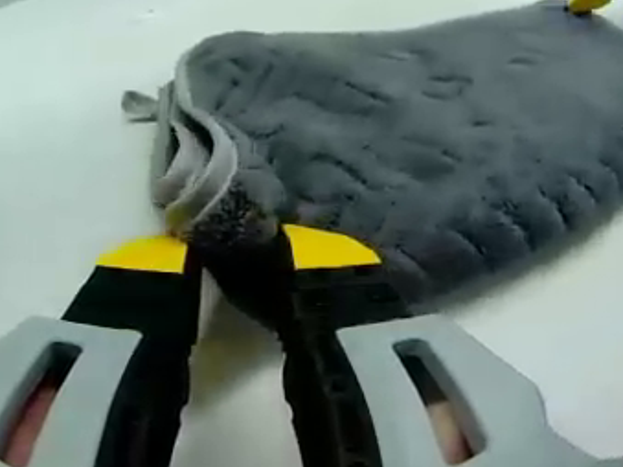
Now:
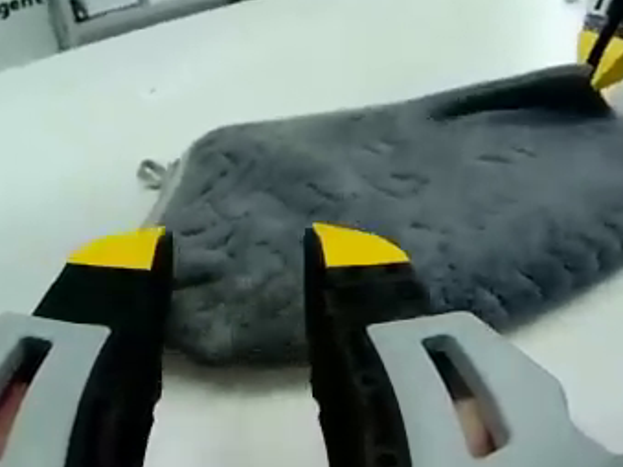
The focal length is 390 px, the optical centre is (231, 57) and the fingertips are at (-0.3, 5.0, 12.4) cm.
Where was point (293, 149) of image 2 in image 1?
[313, 53]
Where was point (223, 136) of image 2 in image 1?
[222, 43]
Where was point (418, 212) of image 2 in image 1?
[449, 121]
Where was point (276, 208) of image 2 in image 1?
[316, 114]
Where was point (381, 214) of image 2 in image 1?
[422, 120]
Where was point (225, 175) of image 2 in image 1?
[237, 85]
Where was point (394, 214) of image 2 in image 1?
[432, 120]
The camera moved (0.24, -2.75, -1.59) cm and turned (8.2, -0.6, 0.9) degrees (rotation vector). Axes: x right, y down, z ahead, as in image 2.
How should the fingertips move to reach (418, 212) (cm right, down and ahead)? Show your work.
Same point in image 1: (449, 121)
Lens distortion: too large to triangulate
Estimated depth ≈ 16.1 cm
Right of the camera ≈ 9.0 cm
Down from the camera ≈ 7.4 cm
Offset = (right, down, depth) − fingertips = (9.0, 7.4, 16.1) − (-0.3, 5.0, 12.4) = (9.3, 2.4, 3.7) cm
Would closing now pinch that exact spot? no
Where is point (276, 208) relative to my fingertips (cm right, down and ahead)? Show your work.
Same point in image 1: (316, 114)
Lens distortion: too large to triangulate
Estimated depth ≈ 18.7 cm
Right of the camera ≈ 2.3 cm
Down from the camera ≈ 7.7 cm
Offset = (right, down, depth) − fingertips = (2.3, 7.7, 18.7) − (-0.3, 5.0, 12.4) = (2.6, 2.7, 6.3) cm
Would closing now pinch that exact spot? no
